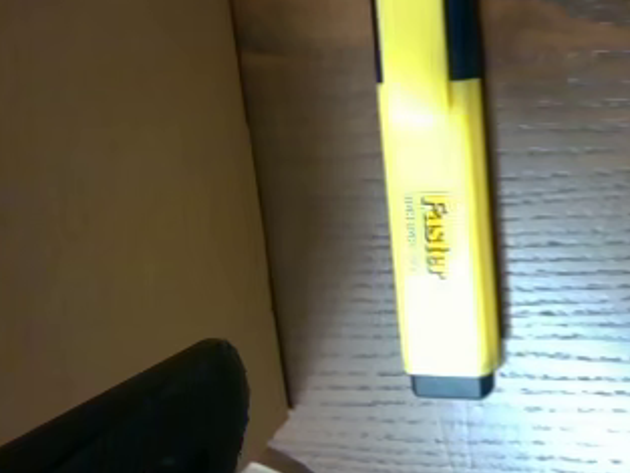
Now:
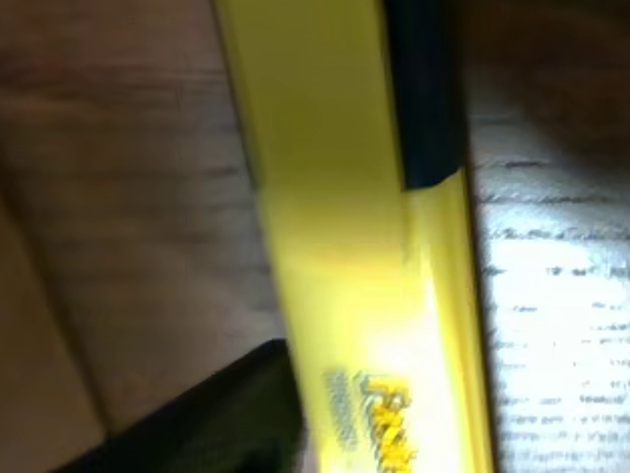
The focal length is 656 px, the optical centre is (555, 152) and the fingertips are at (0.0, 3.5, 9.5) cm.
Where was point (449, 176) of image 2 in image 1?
[473, 78]
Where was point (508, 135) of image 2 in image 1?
[507, 72]
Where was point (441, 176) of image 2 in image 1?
[468, 76]
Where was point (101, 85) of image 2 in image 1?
[304, 48]
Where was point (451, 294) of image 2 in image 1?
[471, 146]
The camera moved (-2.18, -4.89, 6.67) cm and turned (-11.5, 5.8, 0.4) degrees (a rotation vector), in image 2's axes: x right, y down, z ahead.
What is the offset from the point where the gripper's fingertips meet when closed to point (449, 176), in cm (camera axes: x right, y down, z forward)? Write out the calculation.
In image 1: (473, 78)
Lens distortion: small
Without the rotation = (473, 78) rotated by (11.5, -5.8, -0.4) degrees = (398, -62)
Disparity in y = -62 − 176 = -238 px
Pixels from centre = -62 − 152 = -214 px
Depth = (focal length × move down − pixels from centre × move ahead) ÷ disparity = (656 × (-4.89) − (-214) × 6.67) ÷ (-238) = (-3207.84 − (-1427.38)) ÷ (-238) = -1780.46 ÷ (-238) = 7.5 cm
Right of the camera = (x − centre x) × depth ÷ focal length = (449 − 555) × 7.5 ÷ 656 = -1.2 cm
Down from the camera = (y − centre y) × depth ÷ focal length = (176 − 152) × 7.5 ÷ 656 = 0.3 cm
Offset = (right, down, depth) − fingertips = (-1.2, 0.3, 7.5) − (0.0, 3.5, 9.5) = (-1.2, -3.2, -2.0) cm
Between the fingers? no
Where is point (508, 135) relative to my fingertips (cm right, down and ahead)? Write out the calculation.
In image 1: (507, 72)
Lens distortion: small
Without the rotation = (507, 72) rotated by (11.5, -5.8, -0.4) degrees = (434, -68)
Disparity in y = -68 − 135 = -203 px
Pixels from centre = -68 − 152 = -220 px
Depth = (focal length × move down − pixels from centre × move ahead) ÷ disparity = (656 × (-4.89) − (-220) × 6.67) ÷ (-203) = (-3207.84 − (-1467.4)) ÷ (-203) = -1740.44 ÷ (-203) = 8.6 cm
Right of the camera = (x − centre x) × depth ÷ focal length = (508 − 555) × 8.6 ÷ 656 = -0.6 cm
Down from the camera = (y − centre y) × depth ÷ focal length = (135 − 152) × 8.6 ÷ 656 = -0.2 cm
Offset = (right, down, depth) − fingertips = (-0.6, -0.2, 8.6) − (0.0, 3.5, 9.5) = (-0.6, -3.7, -0.9) cm
Between the fingers? no
